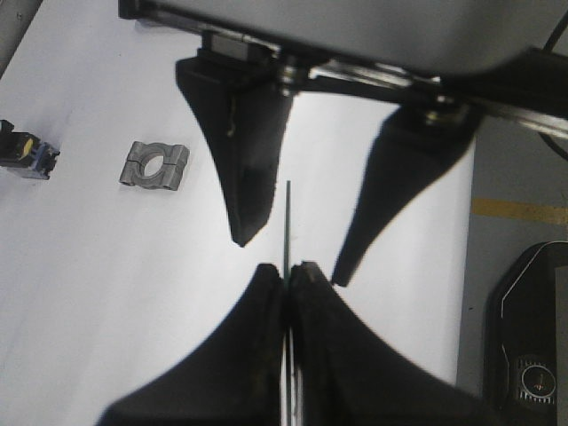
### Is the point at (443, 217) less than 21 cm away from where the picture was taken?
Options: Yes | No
No

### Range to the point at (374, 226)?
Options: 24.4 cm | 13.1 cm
13.1 cm

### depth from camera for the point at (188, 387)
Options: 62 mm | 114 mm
62 mm

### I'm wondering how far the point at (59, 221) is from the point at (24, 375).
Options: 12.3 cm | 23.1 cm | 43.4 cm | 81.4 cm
12.3 cm

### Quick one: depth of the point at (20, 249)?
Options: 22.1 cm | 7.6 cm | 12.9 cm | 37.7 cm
37.7 cm

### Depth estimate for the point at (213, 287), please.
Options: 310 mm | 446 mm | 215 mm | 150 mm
310 mm

